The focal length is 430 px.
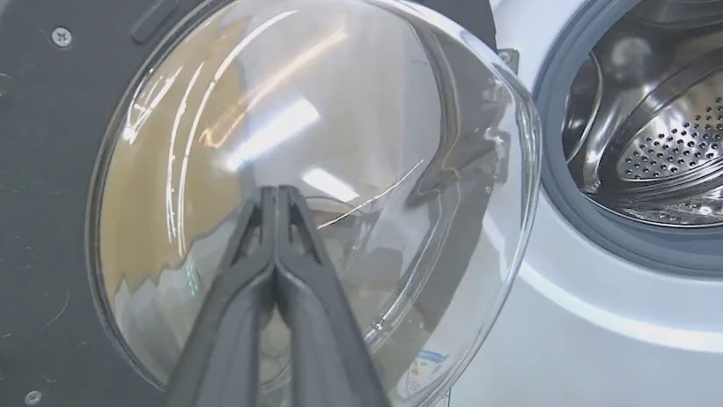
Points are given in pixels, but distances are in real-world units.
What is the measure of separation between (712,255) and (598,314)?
0.412ft

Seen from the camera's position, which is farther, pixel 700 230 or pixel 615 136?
pixel 615 136

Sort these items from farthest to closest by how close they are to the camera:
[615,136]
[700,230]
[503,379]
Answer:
[615,136] > [503,379] > [700,230]

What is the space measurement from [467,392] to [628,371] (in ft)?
0.64

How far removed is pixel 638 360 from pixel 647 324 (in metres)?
0.04

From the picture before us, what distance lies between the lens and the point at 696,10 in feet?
2.17

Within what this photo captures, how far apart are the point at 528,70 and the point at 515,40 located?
0.03 meters

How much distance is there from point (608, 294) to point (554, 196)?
0.443 ft

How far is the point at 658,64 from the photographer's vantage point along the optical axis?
732 mm

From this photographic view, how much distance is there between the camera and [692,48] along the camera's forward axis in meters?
0.69

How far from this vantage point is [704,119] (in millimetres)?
700

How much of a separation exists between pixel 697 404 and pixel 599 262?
0.674ft

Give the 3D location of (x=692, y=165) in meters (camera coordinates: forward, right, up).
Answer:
(0.716, 0.489, 0.059)

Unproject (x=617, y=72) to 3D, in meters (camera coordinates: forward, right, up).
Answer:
(0.752, 0.410, 0.213)

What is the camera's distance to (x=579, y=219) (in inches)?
20.21

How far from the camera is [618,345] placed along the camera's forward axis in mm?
545

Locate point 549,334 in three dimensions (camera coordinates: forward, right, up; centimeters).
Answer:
(56.3, 21.8, -15.4)

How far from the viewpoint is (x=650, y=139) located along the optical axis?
0.76 meters

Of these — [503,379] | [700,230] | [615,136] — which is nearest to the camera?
[700,230]

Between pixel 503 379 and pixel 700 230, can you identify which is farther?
pixel 503 379

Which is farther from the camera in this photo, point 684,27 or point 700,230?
point 684,27

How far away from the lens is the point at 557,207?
1.676 feet

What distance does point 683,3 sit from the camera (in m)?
0.66
